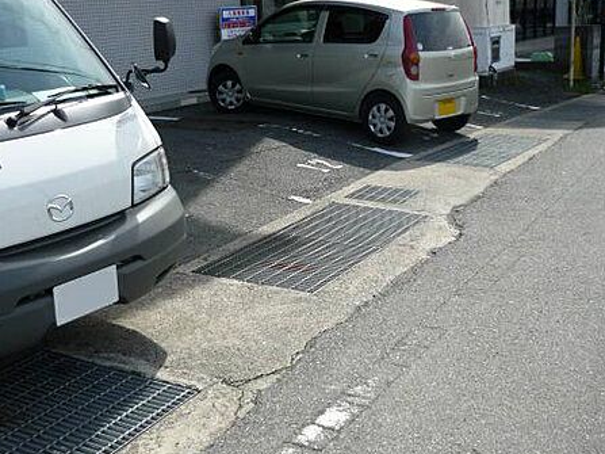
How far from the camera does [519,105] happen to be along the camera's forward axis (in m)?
14.0

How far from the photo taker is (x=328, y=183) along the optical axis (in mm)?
8469

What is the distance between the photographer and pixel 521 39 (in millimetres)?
25313

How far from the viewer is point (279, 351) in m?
4.58

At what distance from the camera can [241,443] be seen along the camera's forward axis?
3.64 meters

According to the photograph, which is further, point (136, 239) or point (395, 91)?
point (395, 91)

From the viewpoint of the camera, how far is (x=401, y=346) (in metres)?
4.64

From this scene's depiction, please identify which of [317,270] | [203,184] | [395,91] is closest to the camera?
[317,270]

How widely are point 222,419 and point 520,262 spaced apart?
2.96 meters

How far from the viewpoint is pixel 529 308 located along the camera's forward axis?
513cm

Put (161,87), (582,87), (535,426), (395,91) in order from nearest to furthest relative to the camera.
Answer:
(535,426) < (395,91) < (161,87) < (582,87)

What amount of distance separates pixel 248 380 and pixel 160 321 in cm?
97

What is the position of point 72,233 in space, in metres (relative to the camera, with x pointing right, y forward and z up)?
(-1.09, 3.92, -0.03)

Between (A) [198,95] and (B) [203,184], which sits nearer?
(B) [203,184]

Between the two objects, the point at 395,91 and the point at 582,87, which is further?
the point at 582,87

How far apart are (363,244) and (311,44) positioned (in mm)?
4650

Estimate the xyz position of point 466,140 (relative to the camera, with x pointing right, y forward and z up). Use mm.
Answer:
(2114, 10858, 1117)

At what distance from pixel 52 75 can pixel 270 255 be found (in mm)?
2302

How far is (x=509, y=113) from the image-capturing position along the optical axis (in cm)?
1324

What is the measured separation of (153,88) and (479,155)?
5.32 m

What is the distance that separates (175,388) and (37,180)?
1237 mm

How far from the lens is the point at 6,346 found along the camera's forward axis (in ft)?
11.9

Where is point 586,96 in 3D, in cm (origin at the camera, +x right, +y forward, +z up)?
(503, 1498, 230)
